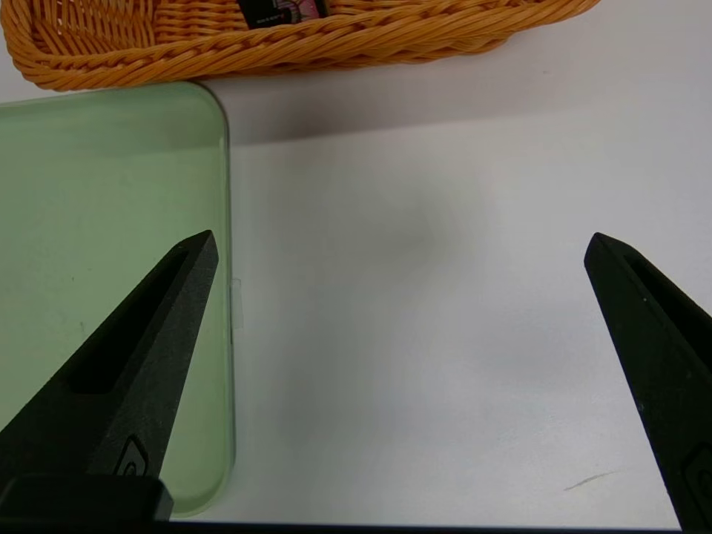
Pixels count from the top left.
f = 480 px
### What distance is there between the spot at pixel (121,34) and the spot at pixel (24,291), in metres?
0.183 m

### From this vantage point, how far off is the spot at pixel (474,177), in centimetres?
28.3 cm

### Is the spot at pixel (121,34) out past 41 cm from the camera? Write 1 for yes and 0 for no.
0

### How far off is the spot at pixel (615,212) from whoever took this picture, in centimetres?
26.7 cm

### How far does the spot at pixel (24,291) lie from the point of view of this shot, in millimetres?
328 mm

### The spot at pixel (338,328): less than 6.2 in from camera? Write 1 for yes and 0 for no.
0

